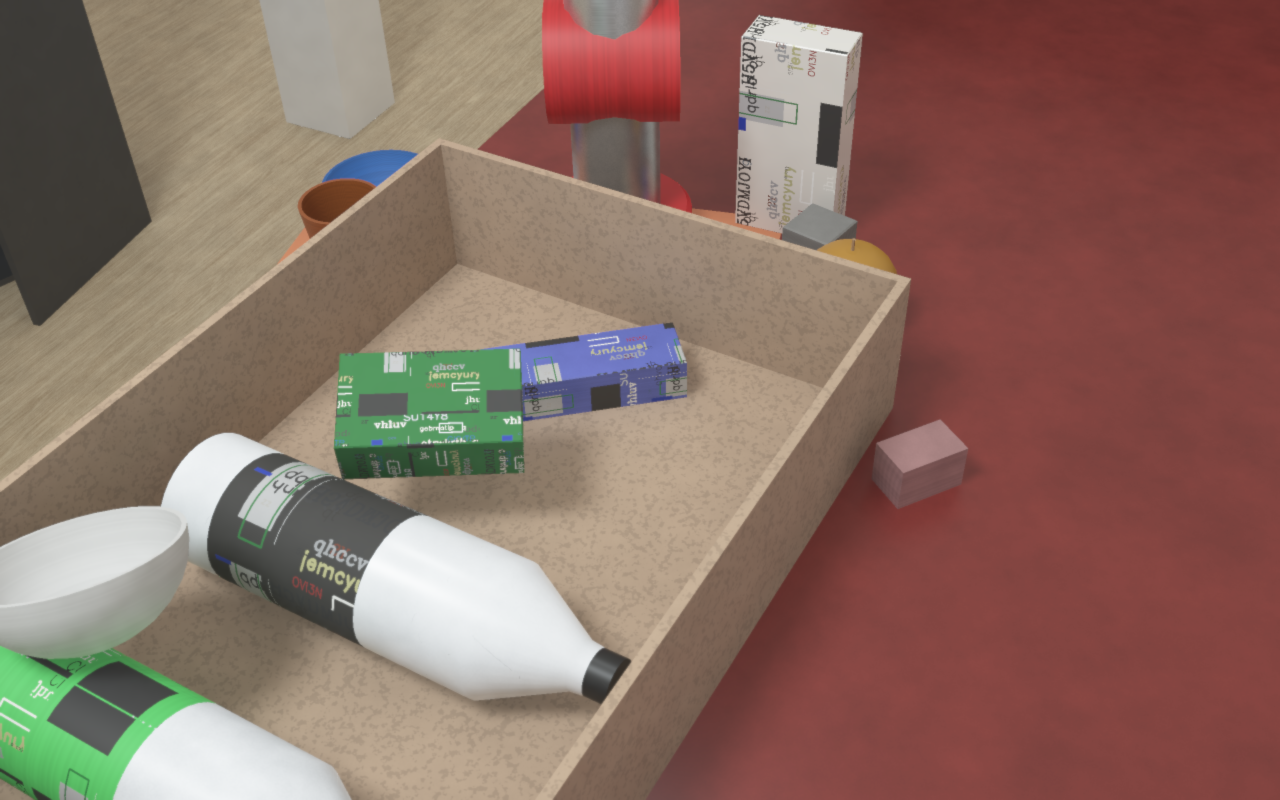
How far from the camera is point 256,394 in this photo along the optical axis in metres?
0.967

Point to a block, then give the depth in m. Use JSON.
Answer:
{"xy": [919, 463], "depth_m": 0.911}

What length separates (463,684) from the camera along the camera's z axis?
768 mm

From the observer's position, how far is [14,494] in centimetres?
79.8

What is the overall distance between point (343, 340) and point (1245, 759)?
2.245 feet

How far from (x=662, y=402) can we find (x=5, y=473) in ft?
4.604

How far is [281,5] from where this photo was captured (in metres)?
2.575

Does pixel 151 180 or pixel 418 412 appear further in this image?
pixel 151 180

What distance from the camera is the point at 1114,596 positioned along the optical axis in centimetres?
86.7

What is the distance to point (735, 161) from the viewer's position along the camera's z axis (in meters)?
1.267

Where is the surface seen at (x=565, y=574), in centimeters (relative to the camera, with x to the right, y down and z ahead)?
(-4.9, 11.5, 88.6)

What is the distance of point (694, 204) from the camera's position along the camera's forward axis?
47.80 inches

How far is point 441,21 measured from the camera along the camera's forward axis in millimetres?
3106

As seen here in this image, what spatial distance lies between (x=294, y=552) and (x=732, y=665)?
0.275 m

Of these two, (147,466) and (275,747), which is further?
(147,466)

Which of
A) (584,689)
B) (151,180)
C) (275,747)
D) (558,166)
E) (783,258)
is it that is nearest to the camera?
(275,747)

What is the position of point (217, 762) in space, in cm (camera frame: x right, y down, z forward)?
(-21.4, 18.4, 68.2)

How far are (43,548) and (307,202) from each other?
414 millimetres
